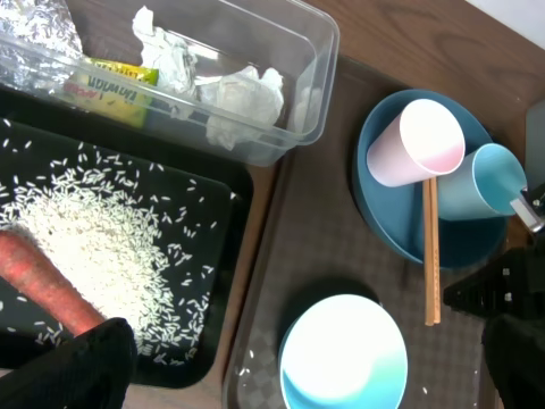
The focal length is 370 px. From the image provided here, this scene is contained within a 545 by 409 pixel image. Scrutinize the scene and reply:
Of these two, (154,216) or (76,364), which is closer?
(76,364)

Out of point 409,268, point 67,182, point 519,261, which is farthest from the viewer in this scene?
point 409,268

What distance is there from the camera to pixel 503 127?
0.501 metres

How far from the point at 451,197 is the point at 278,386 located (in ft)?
0.847

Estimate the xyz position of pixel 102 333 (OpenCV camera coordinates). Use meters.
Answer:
(-0.038, 0.029, 0.086)

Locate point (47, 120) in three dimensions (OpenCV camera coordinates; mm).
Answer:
(-189, -70, 327)

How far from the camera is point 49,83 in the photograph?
0.987ft

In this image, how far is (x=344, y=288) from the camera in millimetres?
372

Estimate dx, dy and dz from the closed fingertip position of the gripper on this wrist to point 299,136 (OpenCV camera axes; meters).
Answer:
(0.013, -0.087, 0.195)

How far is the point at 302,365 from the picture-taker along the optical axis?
33.7cm

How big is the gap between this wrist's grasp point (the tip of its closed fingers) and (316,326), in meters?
0.260

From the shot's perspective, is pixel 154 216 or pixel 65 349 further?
pixel 154 216

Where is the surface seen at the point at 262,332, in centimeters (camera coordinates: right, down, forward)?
(-0.8, 11.7, 34.0)

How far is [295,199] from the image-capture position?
1.247 ft

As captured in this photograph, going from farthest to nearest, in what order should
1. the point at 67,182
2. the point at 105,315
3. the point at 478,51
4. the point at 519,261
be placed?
the point at 478,51
the point at 67,182
the point at 105,315
the point at 519,261

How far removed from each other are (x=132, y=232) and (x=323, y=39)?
241mm

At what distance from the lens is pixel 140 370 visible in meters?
0.302

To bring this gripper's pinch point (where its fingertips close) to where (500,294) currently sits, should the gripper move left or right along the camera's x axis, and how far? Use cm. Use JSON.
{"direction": "right", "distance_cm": 17.6}

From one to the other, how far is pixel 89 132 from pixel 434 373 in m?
0.413

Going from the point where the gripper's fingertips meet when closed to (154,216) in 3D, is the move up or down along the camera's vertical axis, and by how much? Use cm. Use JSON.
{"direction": "up", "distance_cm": 2.3}

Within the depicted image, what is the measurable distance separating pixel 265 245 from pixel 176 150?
0.396 feet

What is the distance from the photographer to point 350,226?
1.281 feet

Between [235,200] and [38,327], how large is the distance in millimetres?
184

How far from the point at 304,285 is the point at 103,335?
0.288 metres

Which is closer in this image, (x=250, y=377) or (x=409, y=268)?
(x=250, y=377)

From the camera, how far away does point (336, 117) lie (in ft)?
1.371

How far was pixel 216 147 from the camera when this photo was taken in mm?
350
